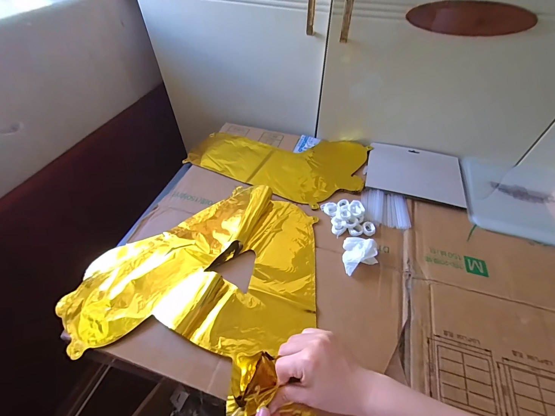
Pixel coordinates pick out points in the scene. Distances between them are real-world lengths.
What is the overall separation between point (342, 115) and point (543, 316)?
523 mm

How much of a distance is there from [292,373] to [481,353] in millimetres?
284

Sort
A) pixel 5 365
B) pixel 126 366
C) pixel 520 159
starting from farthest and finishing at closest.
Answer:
1. pixel 5 365
2. pixel 520 159
3. pixel 126 366

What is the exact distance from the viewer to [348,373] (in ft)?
0.924

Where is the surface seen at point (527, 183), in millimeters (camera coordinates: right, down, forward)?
(646, -64, 700)

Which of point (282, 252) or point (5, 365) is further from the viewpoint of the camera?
point (5, 365)

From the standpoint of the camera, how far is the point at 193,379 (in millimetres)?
349

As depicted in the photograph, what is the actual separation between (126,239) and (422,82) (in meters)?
0.697

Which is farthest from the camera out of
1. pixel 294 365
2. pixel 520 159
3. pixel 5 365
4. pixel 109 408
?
pixel 109 408

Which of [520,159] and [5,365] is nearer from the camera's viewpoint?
[520,159]

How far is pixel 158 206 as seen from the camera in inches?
21.54

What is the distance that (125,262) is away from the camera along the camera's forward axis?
45.0cm

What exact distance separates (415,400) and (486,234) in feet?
1.193

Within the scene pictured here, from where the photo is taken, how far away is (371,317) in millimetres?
399

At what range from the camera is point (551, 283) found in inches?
17.30

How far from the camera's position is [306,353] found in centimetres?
28.6

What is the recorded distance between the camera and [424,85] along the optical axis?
23.78 inches

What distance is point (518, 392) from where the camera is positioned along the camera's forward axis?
1.147 ft

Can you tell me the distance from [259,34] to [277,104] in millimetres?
171

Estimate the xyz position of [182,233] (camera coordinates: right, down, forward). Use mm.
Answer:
(-170, 45, 485)

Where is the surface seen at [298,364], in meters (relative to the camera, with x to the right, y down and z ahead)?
(0.022, 0.162, 0.281)

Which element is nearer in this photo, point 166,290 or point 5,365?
point 166,290

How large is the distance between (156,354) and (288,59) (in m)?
0.676
